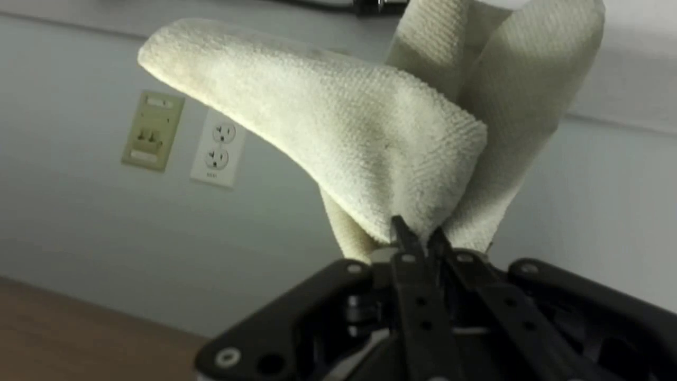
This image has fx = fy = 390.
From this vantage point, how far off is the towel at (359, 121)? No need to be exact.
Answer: 0.16 meters
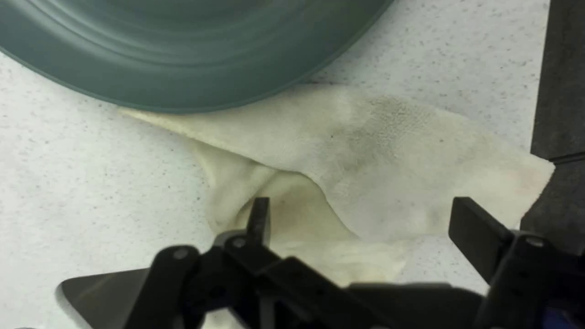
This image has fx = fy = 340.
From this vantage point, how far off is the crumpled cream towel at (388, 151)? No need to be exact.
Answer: 0.21 meters
